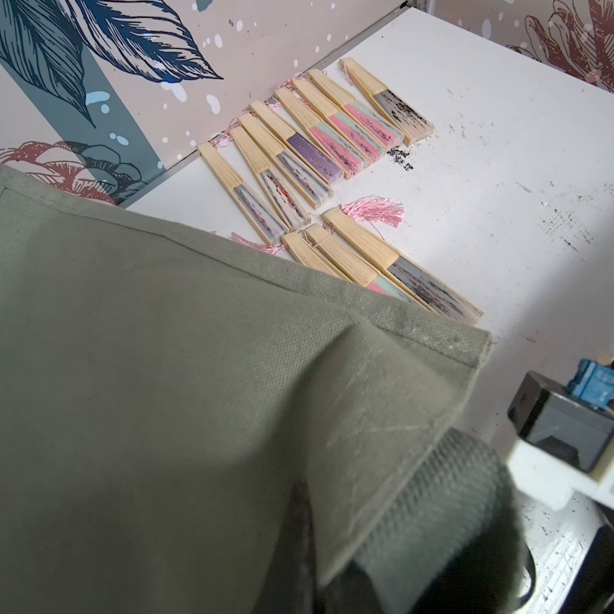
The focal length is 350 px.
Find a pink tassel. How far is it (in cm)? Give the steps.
Pixel: (382, 210)
Edges: (346, 205), (403, 214)
Apparent size = sqrt((403 - 346)^2 + (214 - 205)^2) = 58 px
Real size: about 7.3 cm
Depth = focal length * real size / apparent size = 350 * 7.3 / 58 = 44.1 cm
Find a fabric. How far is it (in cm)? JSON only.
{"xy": [6, 414], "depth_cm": 14.4}
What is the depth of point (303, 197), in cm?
44.7
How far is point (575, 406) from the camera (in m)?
0.140
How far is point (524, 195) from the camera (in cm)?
42.5
